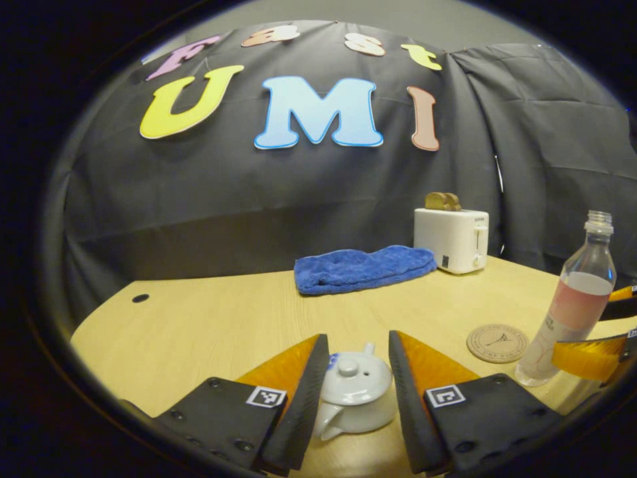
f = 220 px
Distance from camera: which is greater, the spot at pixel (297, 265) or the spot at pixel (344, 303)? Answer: The spot at pixel (297, 265)
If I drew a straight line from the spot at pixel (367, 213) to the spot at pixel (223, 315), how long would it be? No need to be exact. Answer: 19 inches
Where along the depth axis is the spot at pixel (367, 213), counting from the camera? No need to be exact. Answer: 24 inches
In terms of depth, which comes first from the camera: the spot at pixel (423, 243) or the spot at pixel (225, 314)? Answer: The spot at pixel (225, 314)
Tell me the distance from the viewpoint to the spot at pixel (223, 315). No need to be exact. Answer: 14 inches
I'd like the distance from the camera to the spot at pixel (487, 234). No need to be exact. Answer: 16 inches
